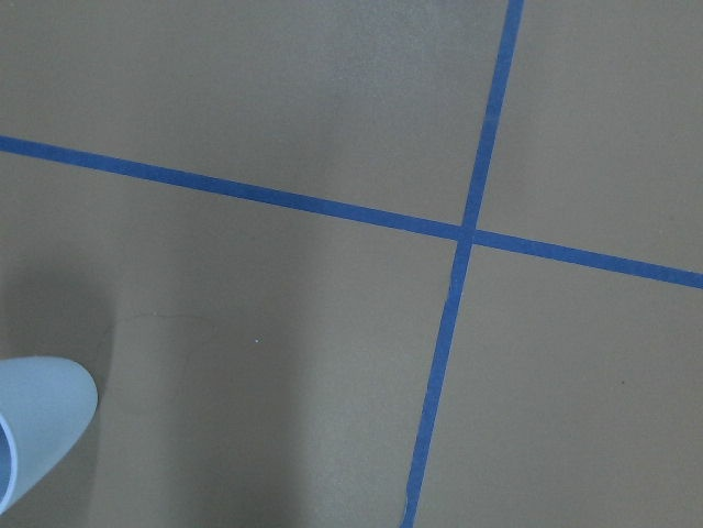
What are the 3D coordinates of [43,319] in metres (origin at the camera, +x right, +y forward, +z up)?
(-0.209, 0.343, -0.039)

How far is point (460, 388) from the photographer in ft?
1.148

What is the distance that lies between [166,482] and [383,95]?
304 millimetres

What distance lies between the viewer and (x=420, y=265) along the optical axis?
0.344 meters

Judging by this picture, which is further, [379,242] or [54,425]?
[379,242]

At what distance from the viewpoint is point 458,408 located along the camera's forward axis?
1.151ft

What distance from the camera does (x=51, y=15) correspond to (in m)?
0.329

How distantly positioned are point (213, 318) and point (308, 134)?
139mm

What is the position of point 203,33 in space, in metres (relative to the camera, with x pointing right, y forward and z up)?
(-0.097, 0.332, 0.150)

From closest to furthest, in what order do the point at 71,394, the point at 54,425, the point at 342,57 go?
the point at 54,425 < the point at 71,394 < the point at 342,57

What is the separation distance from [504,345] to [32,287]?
0.323 metres

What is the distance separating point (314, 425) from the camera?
35.0 centimetres

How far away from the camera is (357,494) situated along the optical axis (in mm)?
354

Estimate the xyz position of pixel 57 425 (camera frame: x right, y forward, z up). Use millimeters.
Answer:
(-164, 281, -91)

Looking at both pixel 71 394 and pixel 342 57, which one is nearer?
pixel 71 394

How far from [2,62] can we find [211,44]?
137mm

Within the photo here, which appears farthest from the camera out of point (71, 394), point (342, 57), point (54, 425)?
point (342, 57)

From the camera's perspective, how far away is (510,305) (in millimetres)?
347

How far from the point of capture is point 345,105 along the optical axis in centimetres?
33.6

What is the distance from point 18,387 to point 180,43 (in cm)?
22.9

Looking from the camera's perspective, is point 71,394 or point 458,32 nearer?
point 71,394

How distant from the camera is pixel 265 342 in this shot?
0.346 metres

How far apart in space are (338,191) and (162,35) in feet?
0.504
